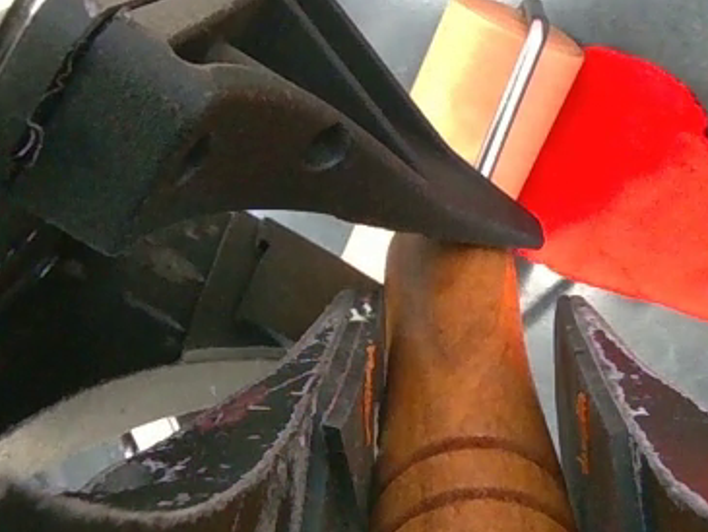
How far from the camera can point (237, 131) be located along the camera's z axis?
0.333 ft

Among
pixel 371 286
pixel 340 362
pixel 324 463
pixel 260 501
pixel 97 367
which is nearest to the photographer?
pixel 260 501

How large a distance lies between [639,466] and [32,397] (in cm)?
8.5

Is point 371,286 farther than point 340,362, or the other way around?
point 371,286

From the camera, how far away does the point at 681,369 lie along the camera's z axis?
23.3 centimetres

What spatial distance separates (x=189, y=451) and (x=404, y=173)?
2.68 inches

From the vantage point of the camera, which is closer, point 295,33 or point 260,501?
point 260,501

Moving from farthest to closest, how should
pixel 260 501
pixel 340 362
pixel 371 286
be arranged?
pixel 371 286
pixel 340 362
pixel 260 501

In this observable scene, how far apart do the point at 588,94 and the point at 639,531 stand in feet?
0.587

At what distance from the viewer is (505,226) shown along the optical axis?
171 millimetres

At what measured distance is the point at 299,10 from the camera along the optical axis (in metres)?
0.153

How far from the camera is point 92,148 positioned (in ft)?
0.294

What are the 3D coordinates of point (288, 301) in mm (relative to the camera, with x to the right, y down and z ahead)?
(-12, 7, 173)

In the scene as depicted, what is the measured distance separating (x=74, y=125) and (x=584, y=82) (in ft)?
0.582

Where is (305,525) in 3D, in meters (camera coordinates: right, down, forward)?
(-0.004, 0.025, 0.084)

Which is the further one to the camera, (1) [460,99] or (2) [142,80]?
(1) [460,99]

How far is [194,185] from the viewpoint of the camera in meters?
0.103

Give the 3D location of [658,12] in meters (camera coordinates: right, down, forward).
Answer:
(0.087, -0.072, 0.225)

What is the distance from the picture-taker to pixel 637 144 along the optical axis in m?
0.225

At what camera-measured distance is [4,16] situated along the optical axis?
0.089m

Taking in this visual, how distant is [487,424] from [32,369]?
65 millimetres

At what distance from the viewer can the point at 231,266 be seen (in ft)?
0.560
